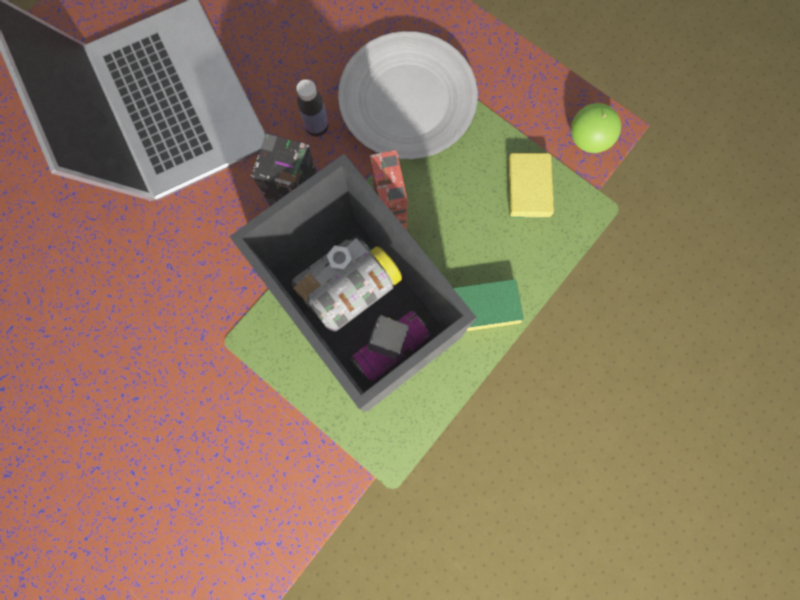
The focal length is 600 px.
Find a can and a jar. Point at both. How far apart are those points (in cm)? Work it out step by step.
Can: pixel (381, 362), depth: about 96.7 cm
Jar: pixel (354, 288), depth: about 83.6 cm
Offset across the image: about 12.1 cm
Depth offset = 96.7 - 83.6 = 13.1 cm
Total distance = sqrt(offset across the image^2 + depth offset^2) = sqrt(12.1^2 + 13.1^2) = 17.8 cm
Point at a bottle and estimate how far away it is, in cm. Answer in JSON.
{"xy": [312, 109], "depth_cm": 100.9}
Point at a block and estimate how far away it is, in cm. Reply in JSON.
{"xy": [306, 286], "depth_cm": 88.7}
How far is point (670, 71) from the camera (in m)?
2.086
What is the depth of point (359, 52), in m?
1.105
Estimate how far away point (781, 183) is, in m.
2.006
